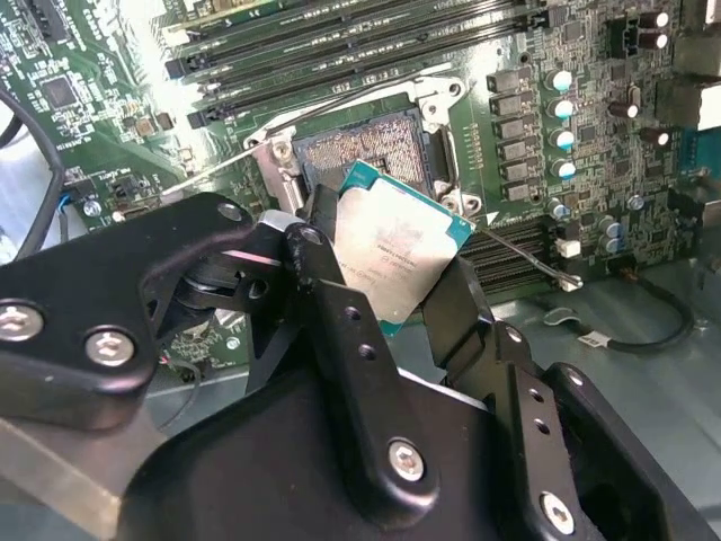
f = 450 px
distance from camera to the spot at pixel (145,74)? Measure in cm.

It's roughly 19.4 cm from the lens.

At what distance from the camera does the spot at pixel (199,88) appear? Measure in cm.

19.2 cm.

the spot at pixel (355,391) further than 5 cm from cam

yep

